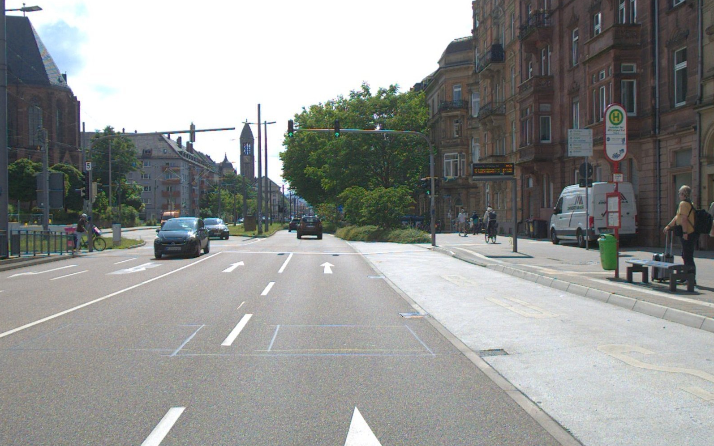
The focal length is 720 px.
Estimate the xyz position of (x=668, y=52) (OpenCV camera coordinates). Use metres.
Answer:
(11.98, -6.25, 27.93)

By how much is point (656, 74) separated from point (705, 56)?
3.15 m

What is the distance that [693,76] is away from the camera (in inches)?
1027

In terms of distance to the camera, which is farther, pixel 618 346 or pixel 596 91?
pixel 596 91

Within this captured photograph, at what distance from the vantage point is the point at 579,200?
30293 millimetres

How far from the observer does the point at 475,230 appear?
52.0 meters

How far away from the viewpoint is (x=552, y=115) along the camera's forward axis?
40.7 metres

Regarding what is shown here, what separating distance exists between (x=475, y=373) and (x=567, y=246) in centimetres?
2479

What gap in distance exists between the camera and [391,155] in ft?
253

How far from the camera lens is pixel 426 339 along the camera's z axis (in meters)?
9.46

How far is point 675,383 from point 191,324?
265 inches

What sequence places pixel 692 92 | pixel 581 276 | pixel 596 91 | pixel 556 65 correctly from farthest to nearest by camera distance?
pixel 556 65 > pixel 596 91 > pixel 692 92 > pixel 581 276

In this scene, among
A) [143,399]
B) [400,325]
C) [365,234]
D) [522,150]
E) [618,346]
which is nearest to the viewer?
[143,399]

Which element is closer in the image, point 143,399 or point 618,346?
point 143,399

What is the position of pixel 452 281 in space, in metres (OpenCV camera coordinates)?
(2.27, 1.34, 17.33)

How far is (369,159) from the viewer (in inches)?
2905

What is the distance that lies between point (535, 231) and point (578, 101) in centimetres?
788

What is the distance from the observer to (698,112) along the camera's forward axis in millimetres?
25595

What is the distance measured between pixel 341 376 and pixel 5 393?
9.94 ft

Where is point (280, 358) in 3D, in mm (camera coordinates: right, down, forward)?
(-849, 1426, 8002)

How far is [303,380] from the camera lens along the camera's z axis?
691cm

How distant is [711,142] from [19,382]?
24.4 metres

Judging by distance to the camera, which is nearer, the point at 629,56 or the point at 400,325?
the point at 400,325
